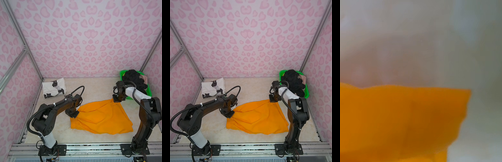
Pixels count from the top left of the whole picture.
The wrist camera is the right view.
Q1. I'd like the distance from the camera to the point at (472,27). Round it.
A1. Roughly 13 centimetres from the viewpoint.

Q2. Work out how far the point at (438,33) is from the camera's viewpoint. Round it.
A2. Somewhere near 13 centimetres.

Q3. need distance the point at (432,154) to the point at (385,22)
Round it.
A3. It's about 7 centimetres.

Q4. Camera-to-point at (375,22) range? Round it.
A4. Looks like 12 centimetres.

